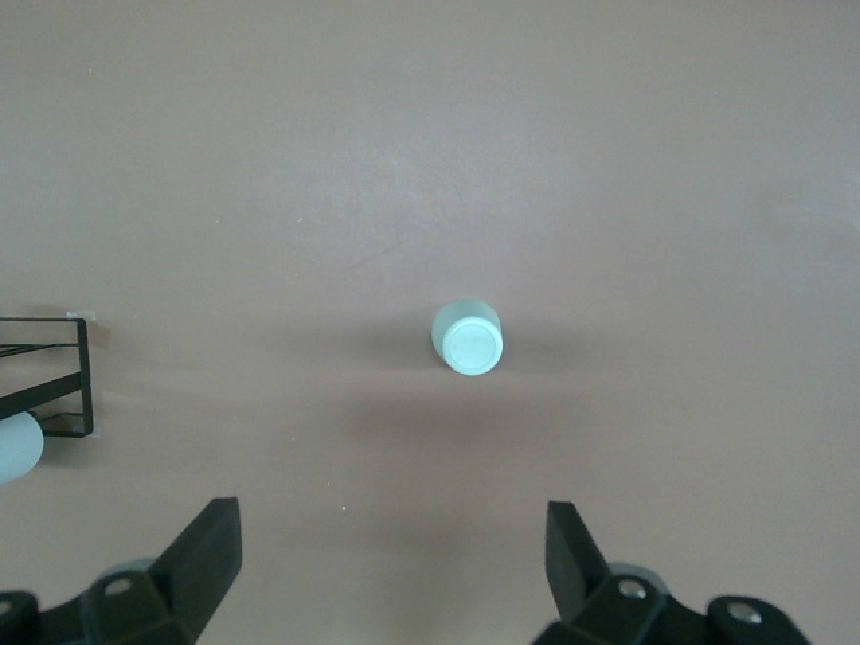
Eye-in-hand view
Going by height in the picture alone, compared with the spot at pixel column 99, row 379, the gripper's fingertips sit lower.
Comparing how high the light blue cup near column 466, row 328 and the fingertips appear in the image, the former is higher.
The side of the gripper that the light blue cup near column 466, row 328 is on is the right.
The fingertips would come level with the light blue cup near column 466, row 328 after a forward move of 12.6 in.
